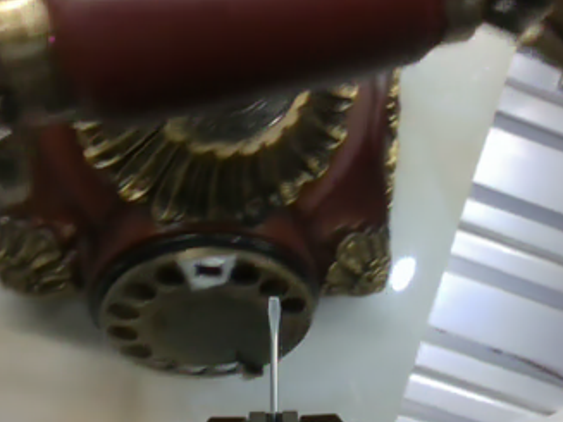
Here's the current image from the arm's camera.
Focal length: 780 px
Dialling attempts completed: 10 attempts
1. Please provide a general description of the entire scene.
An ornate, vintage-style telephone in dark red with gold-coloured decoration stands on a pale surface. A thin metal rod extends from the bottom edge of the view towards its rotary dial, and light-coloured slats are visible on the right. The image is somewhat blurred.
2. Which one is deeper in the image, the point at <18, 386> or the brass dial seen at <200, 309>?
The point at <18, 386>.
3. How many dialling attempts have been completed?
10 attempts
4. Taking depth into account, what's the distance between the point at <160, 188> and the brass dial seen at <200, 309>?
~51 millimeters.
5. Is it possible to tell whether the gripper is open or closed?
No, it is not clear.
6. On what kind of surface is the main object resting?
It is resting on a pale, smooth, slightly glossy surface.
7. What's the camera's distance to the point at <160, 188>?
~269 millimeters.
